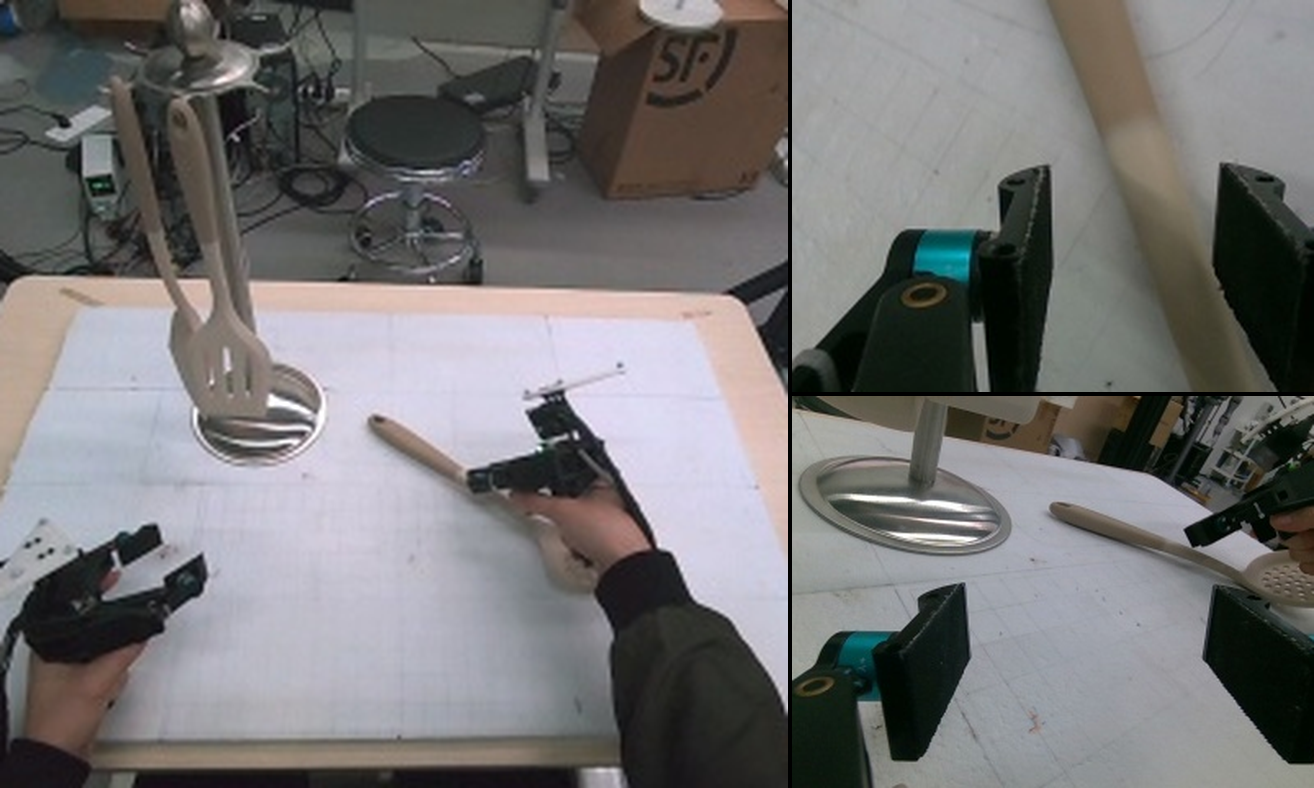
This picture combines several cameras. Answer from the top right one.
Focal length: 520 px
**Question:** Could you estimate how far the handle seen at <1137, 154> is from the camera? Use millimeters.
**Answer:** 135 millimeters.

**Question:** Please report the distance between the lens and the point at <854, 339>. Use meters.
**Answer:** 0.071 meters.

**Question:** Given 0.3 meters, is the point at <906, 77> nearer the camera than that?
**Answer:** Yes.

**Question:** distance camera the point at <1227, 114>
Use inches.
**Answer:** 5.0 inches.

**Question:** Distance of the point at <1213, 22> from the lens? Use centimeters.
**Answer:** 13.6 centimeters.

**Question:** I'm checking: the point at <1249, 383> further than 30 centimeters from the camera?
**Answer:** No.

